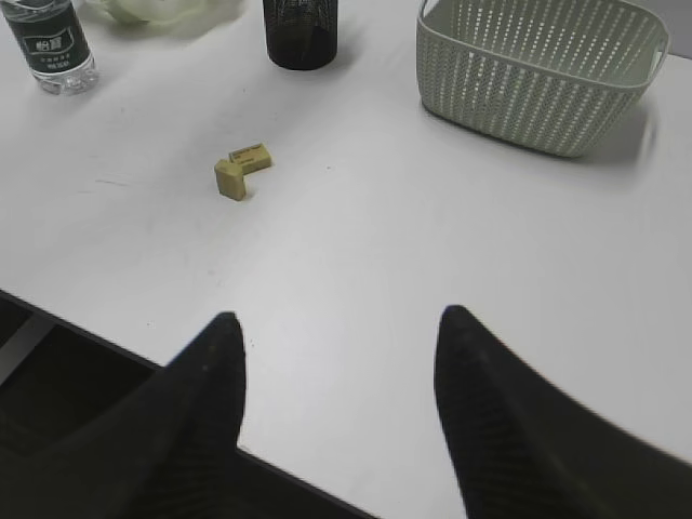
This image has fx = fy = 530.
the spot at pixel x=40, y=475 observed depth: 0.063 m
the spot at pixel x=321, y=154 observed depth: 0.488 m
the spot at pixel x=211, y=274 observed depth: 0.405 m
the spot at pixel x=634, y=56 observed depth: 0.503 m
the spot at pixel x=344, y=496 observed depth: 0.312 m
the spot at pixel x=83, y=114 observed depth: 0.514 m
